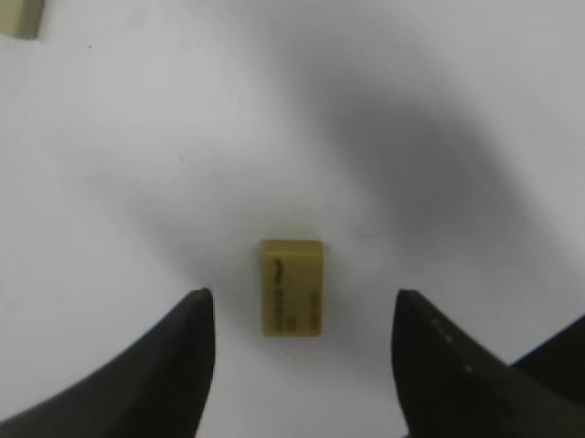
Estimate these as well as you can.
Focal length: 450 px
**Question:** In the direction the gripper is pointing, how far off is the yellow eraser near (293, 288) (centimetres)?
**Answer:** approx. 2.9 centimetres

